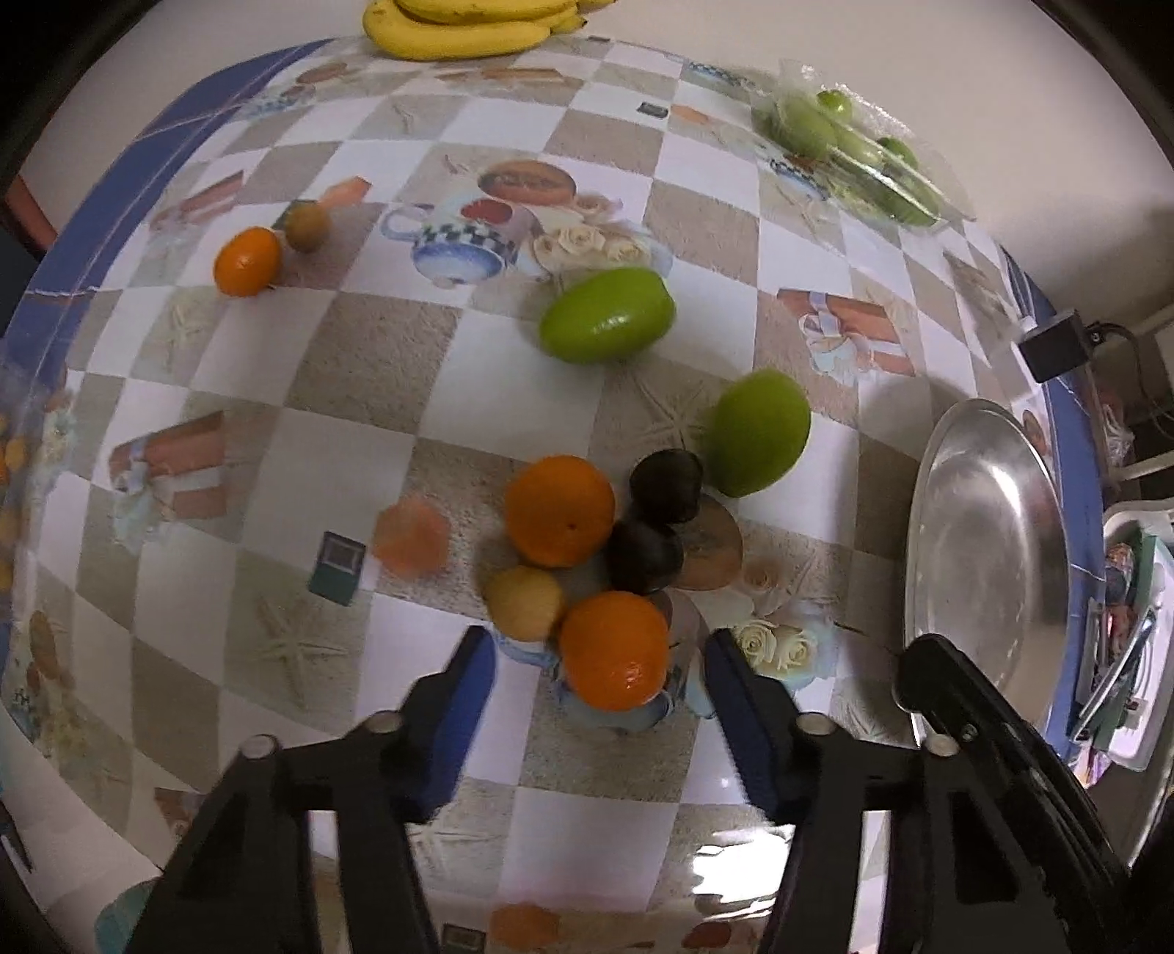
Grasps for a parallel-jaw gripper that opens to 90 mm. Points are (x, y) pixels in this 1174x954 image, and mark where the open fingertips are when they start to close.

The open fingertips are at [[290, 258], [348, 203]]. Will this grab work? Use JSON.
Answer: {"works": false, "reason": "blocked"}

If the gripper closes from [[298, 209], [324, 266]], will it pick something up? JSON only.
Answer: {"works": true}

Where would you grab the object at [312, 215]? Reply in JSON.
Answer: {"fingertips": [[284, 222], [351, 238]]}

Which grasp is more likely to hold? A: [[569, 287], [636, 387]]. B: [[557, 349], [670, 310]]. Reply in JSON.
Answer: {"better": "A", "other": "finger_hits_object"}

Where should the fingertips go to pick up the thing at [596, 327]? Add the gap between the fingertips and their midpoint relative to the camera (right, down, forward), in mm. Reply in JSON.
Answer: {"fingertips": [[548, 279], [649, 404]], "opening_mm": 72, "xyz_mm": [1, -74, 175]}

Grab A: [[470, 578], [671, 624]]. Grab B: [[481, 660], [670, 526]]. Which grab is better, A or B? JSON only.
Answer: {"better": "A", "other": "slips"}

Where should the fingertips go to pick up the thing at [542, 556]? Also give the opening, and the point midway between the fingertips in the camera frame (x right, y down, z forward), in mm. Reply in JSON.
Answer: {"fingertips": [[467, 521], [699, 593]], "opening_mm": 89, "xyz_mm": [-3, 15, 161]}

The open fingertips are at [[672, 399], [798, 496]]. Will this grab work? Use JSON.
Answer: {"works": true}

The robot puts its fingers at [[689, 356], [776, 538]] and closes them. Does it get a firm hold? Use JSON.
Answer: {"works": true}

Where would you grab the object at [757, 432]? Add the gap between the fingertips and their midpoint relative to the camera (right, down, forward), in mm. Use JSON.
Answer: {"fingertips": [[683, 404], [796, 477]], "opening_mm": 59, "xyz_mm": [61, -31, 179]}

